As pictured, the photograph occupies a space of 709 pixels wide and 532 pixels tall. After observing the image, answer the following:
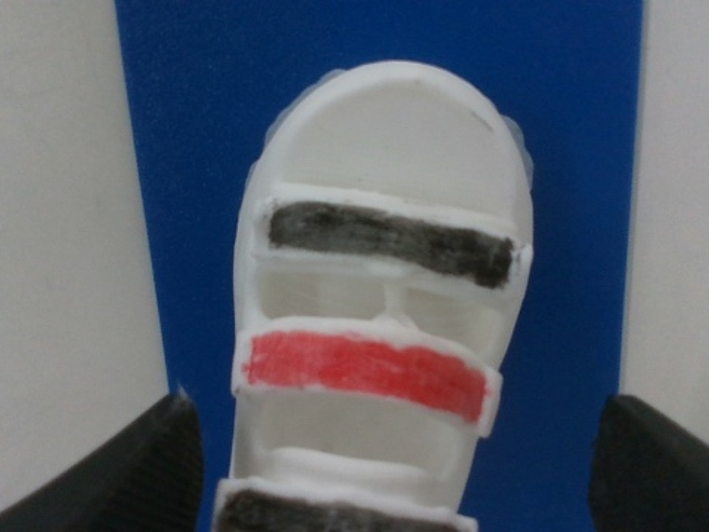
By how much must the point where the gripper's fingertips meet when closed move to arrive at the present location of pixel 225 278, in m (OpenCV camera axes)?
(-0.038, -0.028, 0.038)

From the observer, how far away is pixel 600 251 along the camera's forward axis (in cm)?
15.2

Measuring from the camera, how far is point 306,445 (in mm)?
110

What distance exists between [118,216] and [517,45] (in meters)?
0.095

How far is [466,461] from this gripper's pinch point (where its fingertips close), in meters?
0.013

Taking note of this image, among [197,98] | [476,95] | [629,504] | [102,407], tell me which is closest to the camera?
[629,504]

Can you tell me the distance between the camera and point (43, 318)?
0.531ft

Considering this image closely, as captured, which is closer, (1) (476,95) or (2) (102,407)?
(1) (476,95)

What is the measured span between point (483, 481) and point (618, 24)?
11.1 centimetres

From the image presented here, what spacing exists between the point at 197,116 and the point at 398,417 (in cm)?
8.1

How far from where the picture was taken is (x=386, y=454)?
0.109 m

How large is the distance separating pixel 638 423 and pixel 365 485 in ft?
0.144

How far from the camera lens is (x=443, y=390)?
0.351 feet

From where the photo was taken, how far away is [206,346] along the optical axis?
0.162m

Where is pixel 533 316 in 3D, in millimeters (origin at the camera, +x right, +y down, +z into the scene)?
(42, 12, 157)

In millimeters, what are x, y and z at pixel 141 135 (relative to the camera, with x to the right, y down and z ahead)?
(-47, -29, 149)

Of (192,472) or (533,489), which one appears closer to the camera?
(192,472)

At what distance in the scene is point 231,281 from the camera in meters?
0.156

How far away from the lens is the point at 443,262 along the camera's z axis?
0.109m

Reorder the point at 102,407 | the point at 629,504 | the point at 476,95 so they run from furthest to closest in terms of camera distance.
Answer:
1. the point at 102,407
2. the point at 476,95
3. the point at 629,504

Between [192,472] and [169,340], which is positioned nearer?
[192,472]

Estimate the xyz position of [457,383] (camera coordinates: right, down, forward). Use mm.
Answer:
(17, 19, 108)

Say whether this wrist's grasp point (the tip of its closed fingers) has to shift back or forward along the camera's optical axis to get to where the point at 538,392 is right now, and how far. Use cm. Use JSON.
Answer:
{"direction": "forward", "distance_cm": 4.4}

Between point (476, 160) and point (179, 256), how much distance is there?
3.01 inches

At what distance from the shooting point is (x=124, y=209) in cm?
15.3

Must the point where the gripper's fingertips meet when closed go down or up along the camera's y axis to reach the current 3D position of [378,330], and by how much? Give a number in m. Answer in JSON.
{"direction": "up", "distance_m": 0.021}

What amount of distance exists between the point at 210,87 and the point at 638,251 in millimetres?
102
